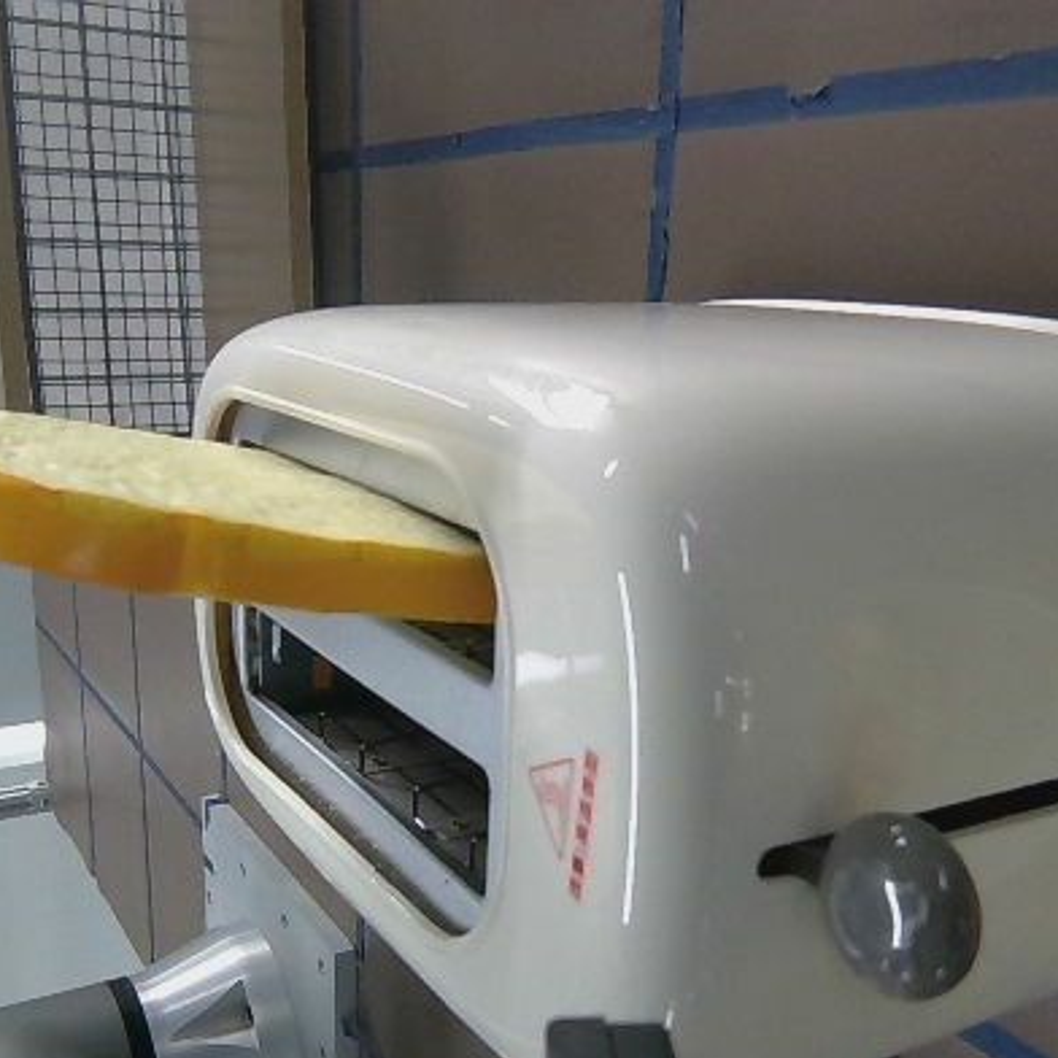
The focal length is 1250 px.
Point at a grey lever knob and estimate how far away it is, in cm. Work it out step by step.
Location: (897, 883)
Edge pixels: (866, 815), (937, 993)
Size in the image = √((937 − 866)² + (993 − 815)²) = 192 px
Actual size ≈ 2.5 cm
Depth = focal length × actual size ÷ size in the image = 1250 × 2.5 ÷ 192 = 16.3 cm
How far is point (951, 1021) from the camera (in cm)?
20.4
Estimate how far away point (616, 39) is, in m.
0.414
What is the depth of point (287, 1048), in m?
0.799
